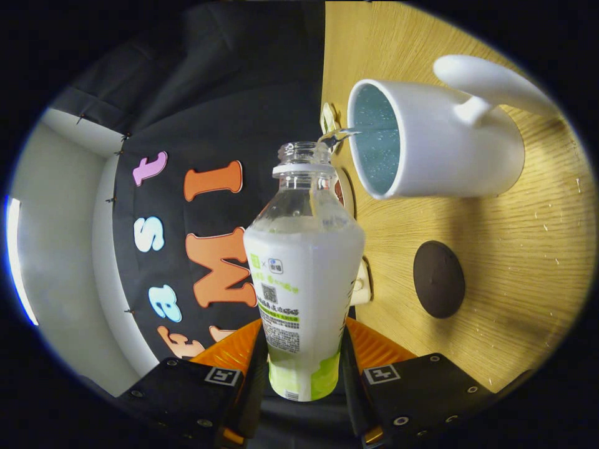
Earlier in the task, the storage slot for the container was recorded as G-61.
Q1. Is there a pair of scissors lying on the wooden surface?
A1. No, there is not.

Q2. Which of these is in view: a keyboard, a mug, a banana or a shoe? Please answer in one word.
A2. Mug

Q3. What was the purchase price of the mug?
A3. The price of the mug cannot be determined from the photo.

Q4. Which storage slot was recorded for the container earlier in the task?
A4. The recorded storage slot was G-61.

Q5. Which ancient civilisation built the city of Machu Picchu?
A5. The Inca civilisation.

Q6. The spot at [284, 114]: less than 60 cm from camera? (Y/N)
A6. N

